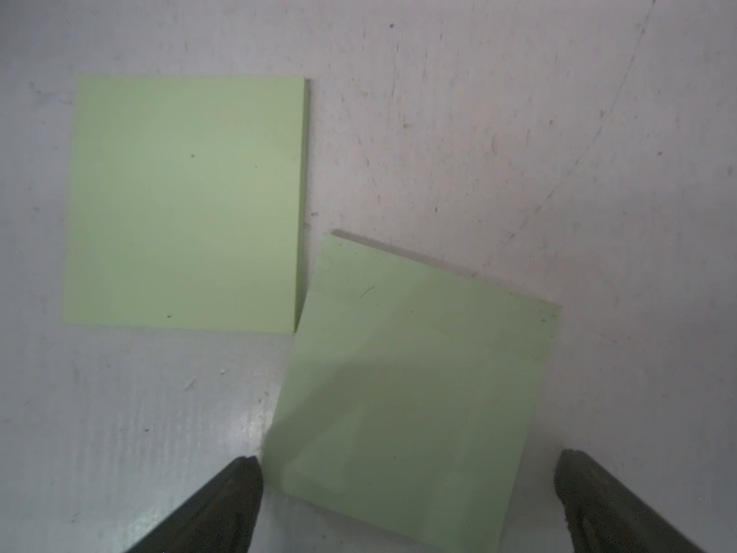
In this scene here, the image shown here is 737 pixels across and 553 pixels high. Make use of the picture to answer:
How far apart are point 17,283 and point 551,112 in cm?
18.3

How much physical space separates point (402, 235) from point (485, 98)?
4.9 cm

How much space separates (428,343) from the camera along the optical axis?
0.095m

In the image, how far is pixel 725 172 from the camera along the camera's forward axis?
0.094 metres

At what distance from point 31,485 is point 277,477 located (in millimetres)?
85

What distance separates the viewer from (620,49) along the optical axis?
9.8 centimetres

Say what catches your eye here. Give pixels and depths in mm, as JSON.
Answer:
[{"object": "turned note", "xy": [407, 397], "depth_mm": 95}, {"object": "square note", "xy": [185, 204], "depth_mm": 104}]

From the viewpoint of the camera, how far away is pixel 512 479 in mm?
94

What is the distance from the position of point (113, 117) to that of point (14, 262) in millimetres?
56

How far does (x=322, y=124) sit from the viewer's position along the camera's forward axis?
0.103m

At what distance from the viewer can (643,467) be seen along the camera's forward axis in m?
0.091

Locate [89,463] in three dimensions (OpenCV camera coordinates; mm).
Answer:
(-92, 58, 104)

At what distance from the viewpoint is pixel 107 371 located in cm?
10.5

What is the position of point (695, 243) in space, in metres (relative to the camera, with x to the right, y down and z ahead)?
(0.103, -0.010, 0.093)

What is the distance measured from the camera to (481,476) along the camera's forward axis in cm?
9.4
